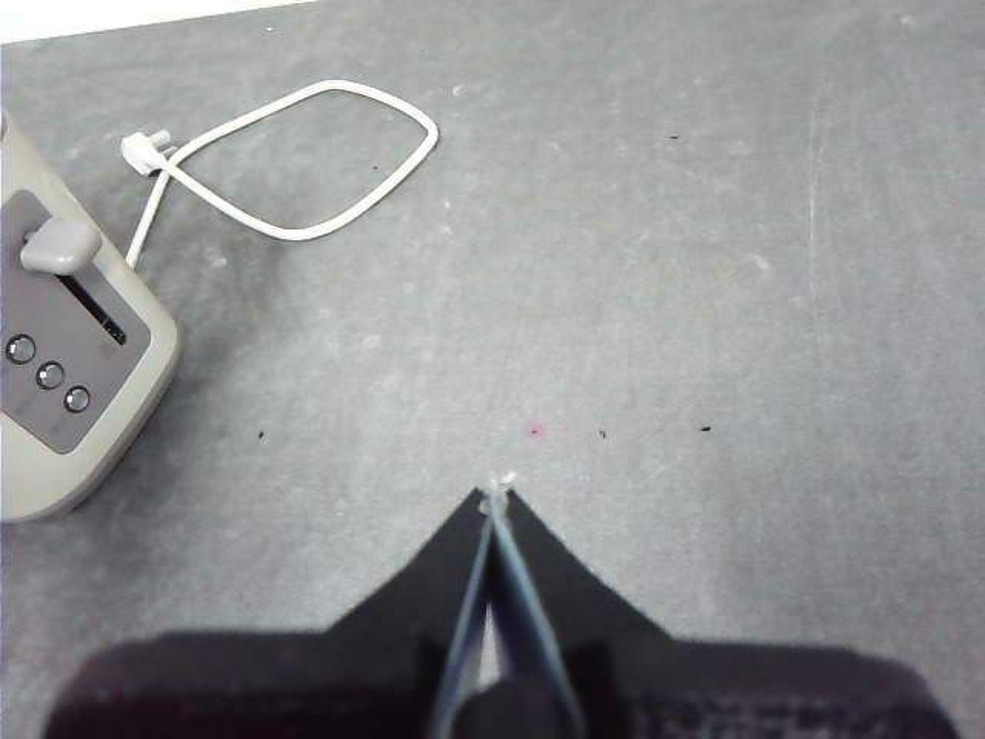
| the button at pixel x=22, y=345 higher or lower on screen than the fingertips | higher |
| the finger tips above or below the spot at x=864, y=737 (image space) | above |
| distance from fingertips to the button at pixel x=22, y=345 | 290 mm |
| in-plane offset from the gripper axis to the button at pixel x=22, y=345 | left 220 mm, then down 33 mm |
